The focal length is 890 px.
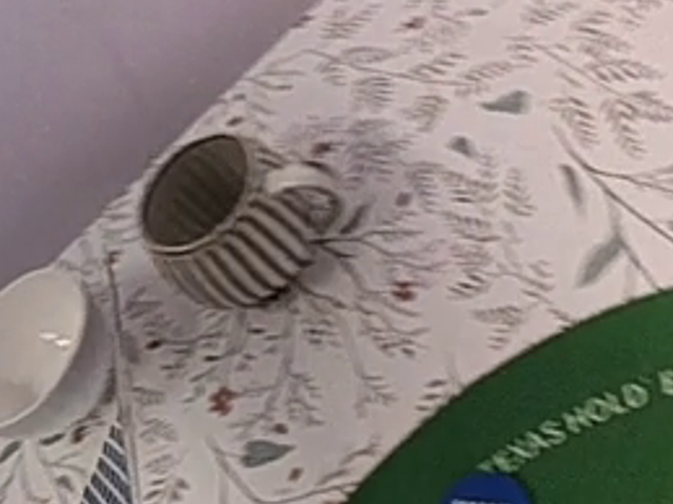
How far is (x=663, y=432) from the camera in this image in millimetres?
380

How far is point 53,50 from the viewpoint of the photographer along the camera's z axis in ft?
2.15

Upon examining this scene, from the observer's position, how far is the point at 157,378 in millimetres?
557

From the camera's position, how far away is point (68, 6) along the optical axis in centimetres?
64.3

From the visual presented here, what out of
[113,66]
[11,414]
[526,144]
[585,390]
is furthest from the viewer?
[113,66]

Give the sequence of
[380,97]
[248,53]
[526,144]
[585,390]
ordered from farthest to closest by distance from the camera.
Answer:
[248,53] > [380,97] > [526,144] > [585,390]

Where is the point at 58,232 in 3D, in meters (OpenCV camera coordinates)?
(-0.241, -0.017, 0.744)

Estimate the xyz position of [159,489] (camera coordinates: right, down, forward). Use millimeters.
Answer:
(-102, 142, 507)

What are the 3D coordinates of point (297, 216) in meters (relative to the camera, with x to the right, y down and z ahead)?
(-0.023, -0.020, 0.511)

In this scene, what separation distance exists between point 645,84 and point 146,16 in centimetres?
39.5

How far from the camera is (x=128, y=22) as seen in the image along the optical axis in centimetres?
67.4

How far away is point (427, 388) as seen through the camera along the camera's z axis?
458 millimetres

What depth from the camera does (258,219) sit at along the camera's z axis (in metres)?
0.49

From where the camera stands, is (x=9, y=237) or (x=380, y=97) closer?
(x=380, y=97)

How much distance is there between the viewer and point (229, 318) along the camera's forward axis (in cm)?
55.4

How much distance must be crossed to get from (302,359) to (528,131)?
0.19m

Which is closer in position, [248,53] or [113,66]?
[113,66]

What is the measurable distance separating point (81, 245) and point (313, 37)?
0.24m

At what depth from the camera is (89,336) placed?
0.52m

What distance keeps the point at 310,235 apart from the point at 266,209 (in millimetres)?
42

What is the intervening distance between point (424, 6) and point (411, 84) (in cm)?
7.2

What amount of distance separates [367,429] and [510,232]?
0.13 m

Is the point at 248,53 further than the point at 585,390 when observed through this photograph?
Yes
